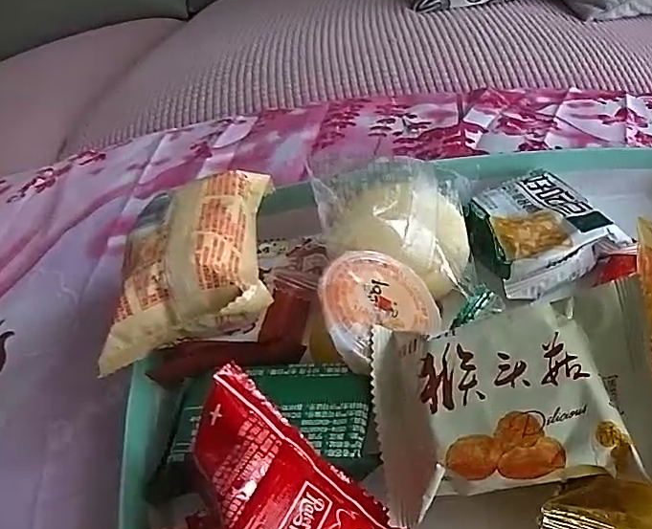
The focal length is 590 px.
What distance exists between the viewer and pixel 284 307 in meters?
0.222

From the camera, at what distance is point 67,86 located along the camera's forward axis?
2.252 ft

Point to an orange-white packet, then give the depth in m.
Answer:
(201, 265), 0.194 m

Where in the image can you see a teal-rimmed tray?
(646, 162)

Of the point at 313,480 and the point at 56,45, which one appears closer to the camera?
the point at 313,480

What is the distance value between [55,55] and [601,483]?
0.943m

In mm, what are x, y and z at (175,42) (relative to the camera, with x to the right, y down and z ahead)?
(-185, -273, 658)

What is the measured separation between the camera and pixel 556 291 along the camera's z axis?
237 mm

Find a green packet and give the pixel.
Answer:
[302,418]

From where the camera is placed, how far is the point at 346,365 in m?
0.192

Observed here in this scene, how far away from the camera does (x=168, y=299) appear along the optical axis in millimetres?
194

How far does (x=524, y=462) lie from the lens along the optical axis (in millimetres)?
136

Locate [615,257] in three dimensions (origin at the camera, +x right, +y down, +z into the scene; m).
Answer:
(0.123, -0.008, 0.235)

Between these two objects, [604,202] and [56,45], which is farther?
[56,45]

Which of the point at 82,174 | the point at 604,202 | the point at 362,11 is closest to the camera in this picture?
the point at 604,202

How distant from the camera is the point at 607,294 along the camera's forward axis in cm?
16.0

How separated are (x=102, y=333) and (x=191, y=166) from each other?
0.482ft

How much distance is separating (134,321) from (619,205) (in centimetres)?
23.7

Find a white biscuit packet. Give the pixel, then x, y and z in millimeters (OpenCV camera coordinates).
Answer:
(503, 408), at (47, 38, 147)

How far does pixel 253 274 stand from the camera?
0.654 ft

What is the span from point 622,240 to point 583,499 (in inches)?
5.29
